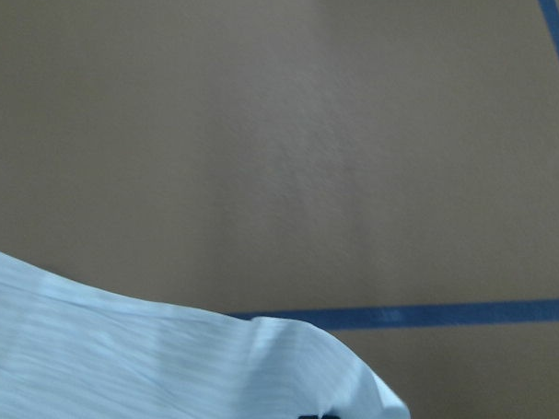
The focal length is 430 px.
Give an estimate of the distance between pixel x=529, y=192 and pixel x=264, y=410. Answer in cm. Digits only. 17.1
Identify the one closer to the camera: pixel x=264, y=410 or pixel x=260, y=155. pixel x=264, y=410
What depth does the camera see pixel x=212, y=116 at (cm)? Digits only. 25.1
